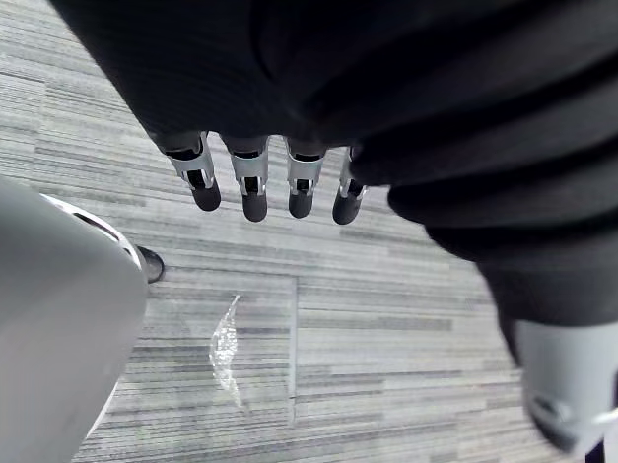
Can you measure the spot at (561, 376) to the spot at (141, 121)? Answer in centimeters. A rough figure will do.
I get 18 centimeters.
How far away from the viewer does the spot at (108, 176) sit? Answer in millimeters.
521 millimeters.
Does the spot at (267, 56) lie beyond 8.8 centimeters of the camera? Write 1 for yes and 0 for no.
0
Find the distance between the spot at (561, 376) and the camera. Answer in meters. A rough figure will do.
I'd estimate 0.11 meters.
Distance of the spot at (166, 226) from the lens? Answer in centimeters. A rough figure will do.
Maybe 54 centimeters.
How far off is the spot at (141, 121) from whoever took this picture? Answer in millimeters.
I'd estimate 101 millimeters.
